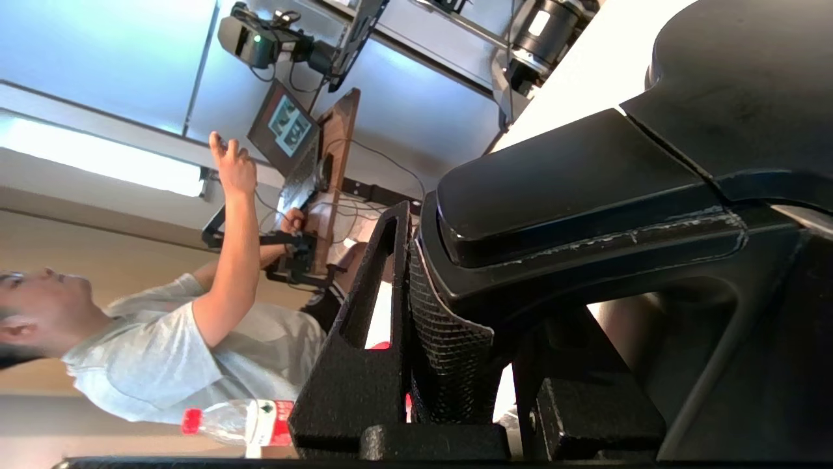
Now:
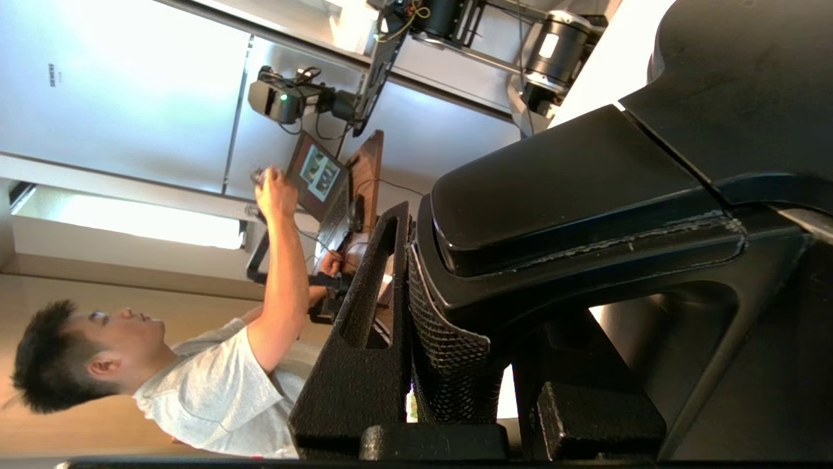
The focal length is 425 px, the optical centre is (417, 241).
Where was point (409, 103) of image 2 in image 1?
[390, 65]
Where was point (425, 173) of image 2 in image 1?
[400, 140]
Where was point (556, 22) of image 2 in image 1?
[549, 0]
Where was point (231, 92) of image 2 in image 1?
[201, 26]
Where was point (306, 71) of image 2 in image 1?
[284, 15]
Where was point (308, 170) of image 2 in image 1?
[278, 121]
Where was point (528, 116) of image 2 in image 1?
[509, 95]
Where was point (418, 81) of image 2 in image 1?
[401, 43]
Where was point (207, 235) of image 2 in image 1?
[163, 178]
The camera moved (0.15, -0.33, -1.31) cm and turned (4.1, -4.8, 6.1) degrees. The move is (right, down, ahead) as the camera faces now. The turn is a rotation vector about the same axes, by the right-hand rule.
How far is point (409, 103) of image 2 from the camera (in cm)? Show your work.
In image 1: (390, 65)
Lens distortion: small
Corrected for the turn = (390, 65) rotated by (-4.1, 4.8, -6.1) degrees = (409, 102)
Parallax in y = 102 - 103 = -1 px, too small to triangulate
Depth by eye ~ 154.6 cm
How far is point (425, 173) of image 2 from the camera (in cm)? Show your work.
In image 1: (400, 140)
Lens distortion: small
Corrected for the turn = (400, 140) rotated by (-4.1, 4.8, -6.1) degrees = (427, 172)
Parallax in x = 427 - 425 = 2 px, too small to triangulate
Depth by eye ~ 176.9 cm
